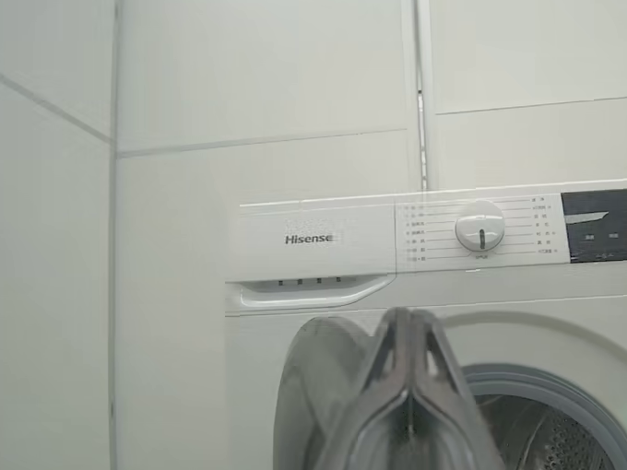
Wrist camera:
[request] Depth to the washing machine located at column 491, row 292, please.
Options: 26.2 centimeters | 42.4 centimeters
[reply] 42.4 centimeters
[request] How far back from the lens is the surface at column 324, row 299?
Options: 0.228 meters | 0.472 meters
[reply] 0.472 meters
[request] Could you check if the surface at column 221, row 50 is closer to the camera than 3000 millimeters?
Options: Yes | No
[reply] Yes
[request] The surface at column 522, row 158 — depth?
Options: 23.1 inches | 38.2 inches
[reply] 38.2 inches
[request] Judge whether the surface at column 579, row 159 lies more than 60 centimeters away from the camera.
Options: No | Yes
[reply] Yes
